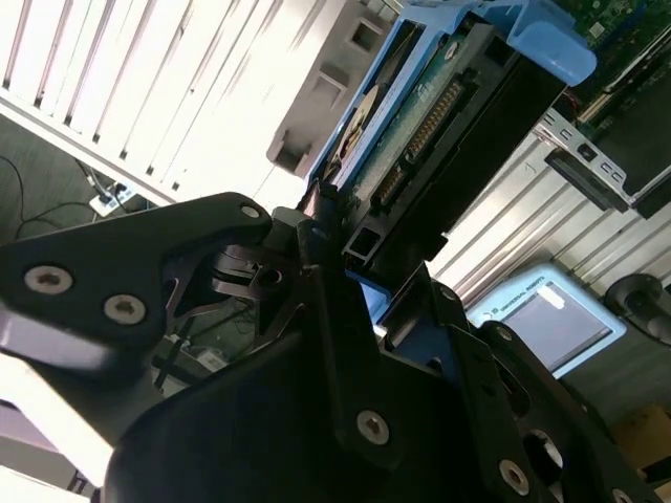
1. How far off is the point at 92,318 from whoever took this picture (cm)? Round it. Return JSON.
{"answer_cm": 6}
2. How do the point at 240,430 and the point at 306,59 compare, which is closer to the camera? Return JSON.
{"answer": "point at 240,430"}
3. The point at 135,72 or the point at 264,290: which one is farther away from the camera? Return JSON.
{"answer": "point at 135,72"}
4. How far away from the viewer does the point at 475,31 sit (cm)? Round it. Return JSON.
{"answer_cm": 11}
5. Depth of the point at 120,161 from the viewer (cm)? Round it. Return JSON.
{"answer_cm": 58}
